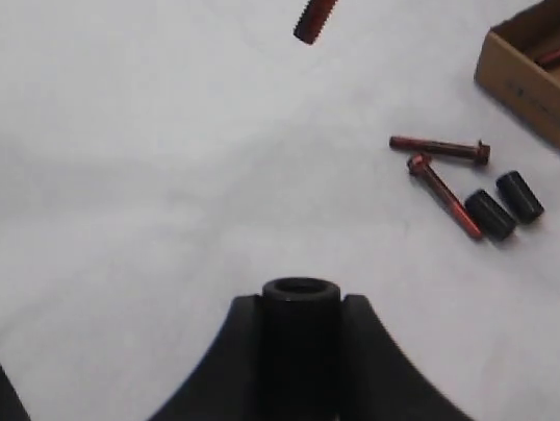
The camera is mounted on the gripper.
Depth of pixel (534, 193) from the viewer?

14.5 inches

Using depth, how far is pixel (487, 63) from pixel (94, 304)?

13.5 inches

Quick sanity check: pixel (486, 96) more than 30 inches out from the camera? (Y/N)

N

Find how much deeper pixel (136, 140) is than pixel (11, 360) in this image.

2.7 inches

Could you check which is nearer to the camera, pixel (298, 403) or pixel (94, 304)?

pixel (298, 403)

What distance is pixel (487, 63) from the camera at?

15.4 inches

